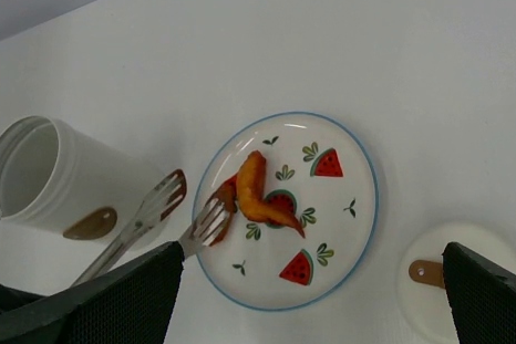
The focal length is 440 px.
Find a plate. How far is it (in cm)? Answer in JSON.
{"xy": [348, 240], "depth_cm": 40.8}
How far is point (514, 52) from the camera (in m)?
0.412
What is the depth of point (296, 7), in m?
0.528
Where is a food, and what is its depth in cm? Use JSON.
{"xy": [259, 196], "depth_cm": 44.2}
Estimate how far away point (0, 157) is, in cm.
42.2
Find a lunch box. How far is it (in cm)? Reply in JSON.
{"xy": [65, 185], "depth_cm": 38.3}
